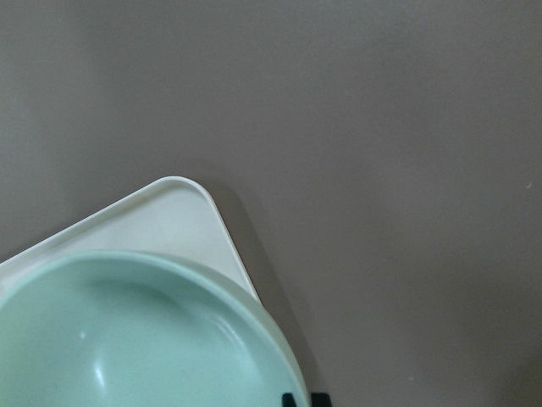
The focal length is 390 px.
A string stretched from the surface at (41, 278) to the surface at (418, 368) would measure 10 inches.
The estimated distance from the surface at (515, 122) to the surface at (52, 45) is 14 inches.
The surface at (41, 278) has a depth from the camera of 8 inches.
The surface at (418, 368) sits 11 inches from the camera.
Weighing the surface at (54, 236) against the surface at (522, 50) for camera distance, the nearer is the surface at (522, 50).
The distance from the camera to the surface at (515, 122) comes out to 10 inches.
The distance between the lens and the surface at (389, 142) is 11 inches.
Relative to the camera, the surface at (52, 45) sits at a depth of 13 inches.
